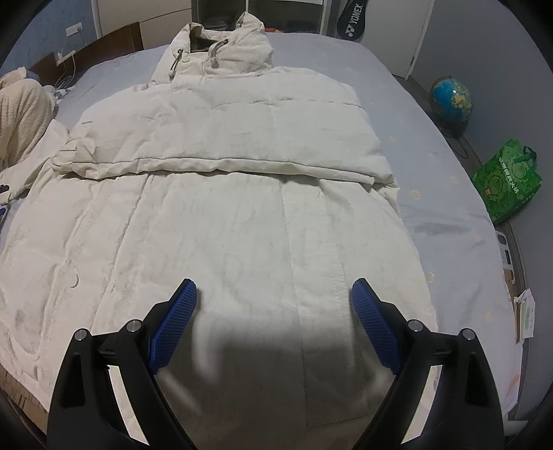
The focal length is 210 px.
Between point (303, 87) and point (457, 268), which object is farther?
point (303, 87)

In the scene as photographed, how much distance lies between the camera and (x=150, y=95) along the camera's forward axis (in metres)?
0.284

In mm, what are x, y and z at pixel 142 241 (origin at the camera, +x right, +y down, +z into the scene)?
(-106, 12, 146)

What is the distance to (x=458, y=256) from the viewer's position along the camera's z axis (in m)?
0.177

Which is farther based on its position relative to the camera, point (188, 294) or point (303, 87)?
point (303, 87)

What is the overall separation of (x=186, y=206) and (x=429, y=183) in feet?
0.962

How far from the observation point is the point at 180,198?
171mm

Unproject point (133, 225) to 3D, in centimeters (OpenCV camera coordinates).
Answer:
(-12.5, -0.1, 15.7)

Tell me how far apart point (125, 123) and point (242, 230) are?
8.64 inches

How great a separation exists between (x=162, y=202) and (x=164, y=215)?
1.7cm

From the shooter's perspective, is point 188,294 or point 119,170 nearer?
point 188,294

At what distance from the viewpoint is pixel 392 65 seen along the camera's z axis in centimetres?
138.9

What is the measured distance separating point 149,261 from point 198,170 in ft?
0.314

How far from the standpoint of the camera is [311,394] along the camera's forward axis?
87 mm

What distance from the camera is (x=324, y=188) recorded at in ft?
0.583

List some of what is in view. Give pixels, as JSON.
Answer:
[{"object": "racket cover", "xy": [352, 19]}]

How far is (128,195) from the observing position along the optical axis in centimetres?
17.7

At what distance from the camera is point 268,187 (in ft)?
0.587
